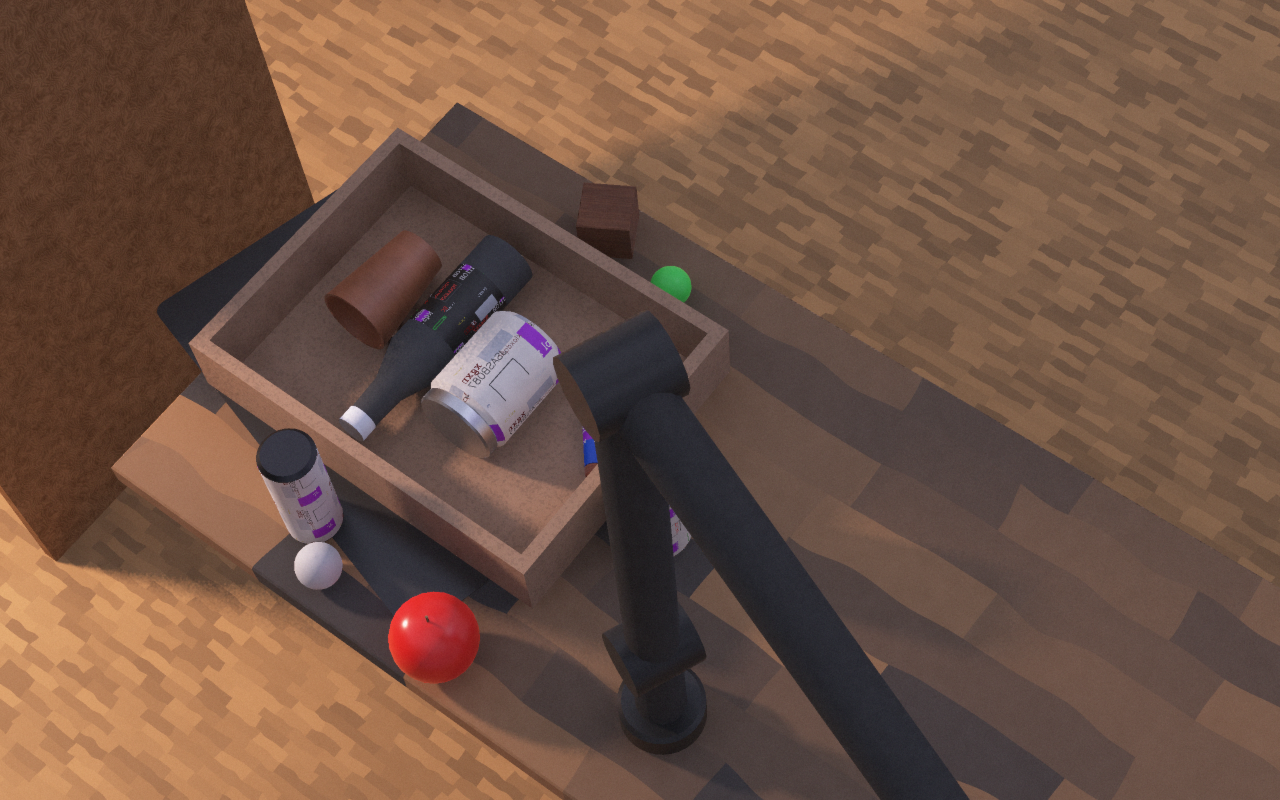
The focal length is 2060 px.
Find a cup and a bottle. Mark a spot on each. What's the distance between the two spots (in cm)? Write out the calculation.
Cup: at (384, 289), depth ≈ 192.9 cm
Bottle: at (440, 330), depth ≈ 191.4 cm
Offset in the image plane ≈ 6.7 cm
Depth offset = 192.9 − 191.4 = 1.5 cm
Total distance = √(offset in the image plane² + depth offset²) = √(6.7² + 1.5²) = 6.9 cm
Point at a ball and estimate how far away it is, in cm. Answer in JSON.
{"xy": [318, 565], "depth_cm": 182.7}
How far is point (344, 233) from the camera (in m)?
2.007
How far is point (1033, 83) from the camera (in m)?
2.846
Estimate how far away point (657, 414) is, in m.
1.232
